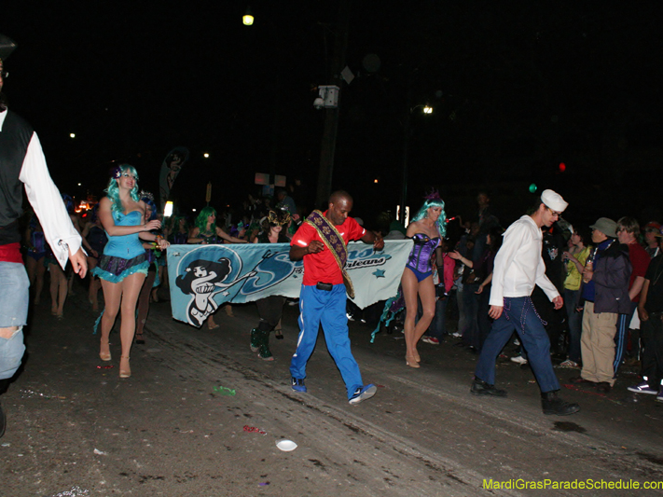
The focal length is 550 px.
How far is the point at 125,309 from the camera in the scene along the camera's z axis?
5864 millimetres

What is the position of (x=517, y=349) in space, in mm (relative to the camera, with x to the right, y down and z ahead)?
(2861, 1552, 8436)

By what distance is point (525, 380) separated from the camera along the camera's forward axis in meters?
6.80

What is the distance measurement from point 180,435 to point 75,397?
1442 mm

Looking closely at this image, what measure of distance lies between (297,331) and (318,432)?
4792mm

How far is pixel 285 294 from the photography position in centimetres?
762

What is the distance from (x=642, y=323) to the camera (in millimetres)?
6672

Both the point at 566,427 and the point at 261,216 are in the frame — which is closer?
the point at 566,427

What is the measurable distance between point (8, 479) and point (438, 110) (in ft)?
85.1

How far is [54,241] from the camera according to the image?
3495 millimetres

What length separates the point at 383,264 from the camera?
25.7ft

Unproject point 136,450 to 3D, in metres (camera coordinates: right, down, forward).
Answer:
(-1.39, 1.45, 3.96)

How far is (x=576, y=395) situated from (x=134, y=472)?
484cm

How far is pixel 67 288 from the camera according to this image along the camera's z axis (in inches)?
383

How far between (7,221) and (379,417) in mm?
3344

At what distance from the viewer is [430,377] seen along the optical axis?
6605 millimetres

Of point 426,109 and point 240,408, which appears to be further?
point 426,109

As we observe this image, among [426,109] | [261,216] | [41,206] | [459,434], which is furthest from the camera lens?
[426,109]

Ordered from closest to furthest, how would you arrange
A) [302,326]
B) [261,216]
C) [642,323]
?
[302,326], [642,323], [261,216]

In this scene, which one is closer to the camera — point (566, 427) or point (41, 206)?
point (41, 206)

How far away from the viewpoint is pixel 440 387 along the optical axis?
6147 millimetres

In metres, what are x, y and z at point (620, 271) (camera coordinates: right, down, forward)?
(3.45, 0.28, 6.51)

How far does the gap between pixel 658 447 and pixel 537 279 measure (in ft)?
6.16
